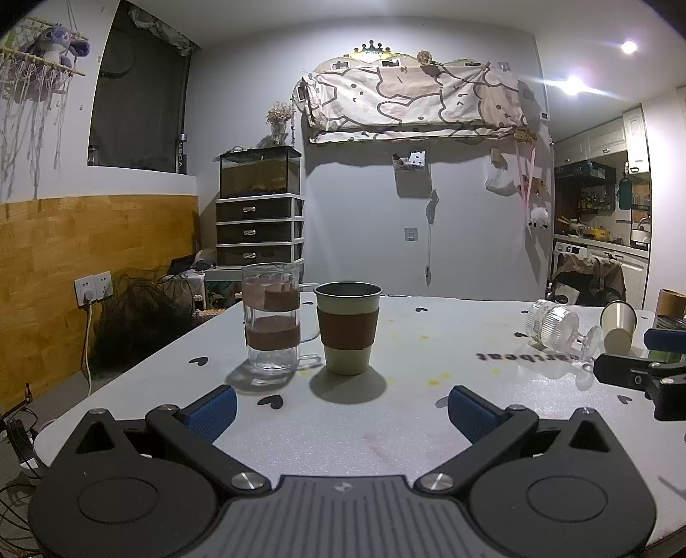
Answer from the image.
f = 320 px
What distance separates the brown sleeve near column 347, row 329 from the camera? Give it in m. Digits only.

0.371

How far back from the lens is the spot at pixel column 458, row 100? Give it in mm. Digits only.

1067

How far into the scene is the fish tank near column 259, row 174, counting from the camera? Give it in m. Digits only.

1.158

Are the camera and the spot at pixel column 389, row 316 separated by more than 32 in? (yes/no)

no

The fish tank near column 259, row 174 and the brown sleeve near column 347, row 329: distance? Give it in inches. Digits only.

40.4

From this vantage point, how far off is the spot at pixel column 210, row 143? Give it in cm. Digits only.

131.4

